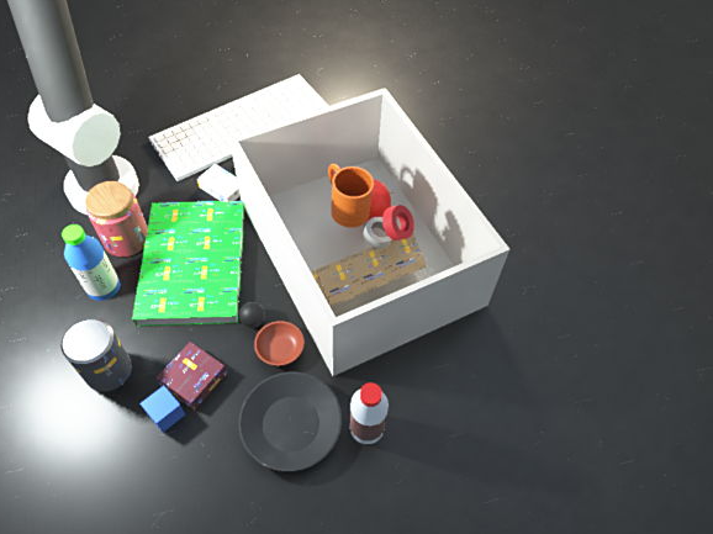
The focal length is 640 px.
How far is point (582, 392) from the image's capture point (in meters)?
1.02

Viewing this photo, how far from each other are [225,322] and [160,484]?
27.4cm

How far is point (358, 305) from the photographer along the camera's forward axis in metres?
1.10

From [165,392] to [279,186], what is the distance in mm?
452

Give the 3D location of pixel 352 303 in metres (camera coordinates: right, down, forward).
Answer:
(-0.007, 0.064, 1.101)

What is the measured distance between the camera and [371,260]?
105.4 centimetres

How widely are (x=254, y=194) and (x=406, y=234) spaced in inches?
10.27

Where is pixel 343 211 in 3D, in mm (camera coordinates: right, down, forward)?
(-22, -94, 1076)

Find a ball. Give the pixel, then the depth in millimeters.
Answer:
(252, 315), 1042 millimeters

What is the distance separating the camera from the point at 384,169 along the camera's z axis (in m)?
1.28

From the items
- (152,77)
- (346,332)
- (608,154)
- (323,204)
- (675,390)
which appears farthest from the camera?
(152,77)

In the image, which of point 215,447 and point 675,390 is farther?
point 675,390

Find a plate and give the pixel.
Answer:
(290,421)

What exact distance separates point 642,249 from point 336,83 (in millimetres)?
730

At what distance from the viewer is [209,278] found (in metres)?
1.10

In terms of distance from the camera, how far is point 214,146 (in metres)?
1.28

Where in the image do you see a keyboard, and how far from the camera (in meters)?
[231,120], 1.322 meters

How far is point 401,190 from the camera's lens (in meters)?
1.25

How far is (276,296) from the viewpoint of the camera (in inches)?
43.66

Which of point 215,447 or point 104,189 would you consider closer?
point 215,447
